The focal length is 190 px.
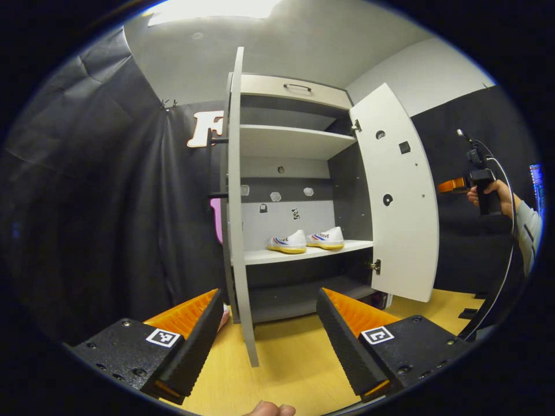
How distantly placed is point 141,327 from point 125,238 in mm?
761

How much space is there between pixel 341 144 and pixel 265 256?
594mm

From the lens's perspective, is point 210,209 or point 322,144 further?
point 210,209

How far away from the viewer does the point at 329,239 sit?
541mm

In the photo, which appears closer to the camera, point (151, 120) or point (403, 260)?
point (403, 260)

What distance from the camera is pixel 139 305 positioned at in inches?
20.76

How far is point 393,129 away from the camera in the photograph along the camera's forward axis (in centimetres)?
45.7

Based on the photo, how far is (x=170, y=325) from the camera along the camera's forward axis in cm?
7.4

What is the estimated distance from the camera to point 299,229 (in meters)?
0.830

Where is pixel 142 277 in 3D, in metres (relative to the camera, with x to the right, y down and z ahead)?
(-0.614, 0.358, 0.621)

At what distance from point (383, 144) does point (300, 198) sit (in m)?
0.460

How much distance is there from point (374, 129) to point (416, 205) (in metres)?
0.335

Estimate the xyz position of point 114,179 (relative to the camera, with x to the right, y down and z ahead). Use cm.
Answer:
(-62.8, -13.2, 49.9)

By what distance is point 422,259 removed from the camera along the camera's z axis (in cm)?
38.8

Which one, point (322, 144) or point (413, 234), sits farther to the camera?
point (322, 144)

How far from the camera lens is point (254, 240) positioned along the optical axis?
2.511 feet

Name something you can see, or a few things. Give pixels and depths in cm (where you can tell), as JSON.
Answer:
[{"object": "handle", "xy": [298, 88], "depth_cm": 59.5}, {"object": "cable", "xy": [514, 242]}]

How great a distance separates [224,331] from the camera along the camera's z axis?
1.629 feet
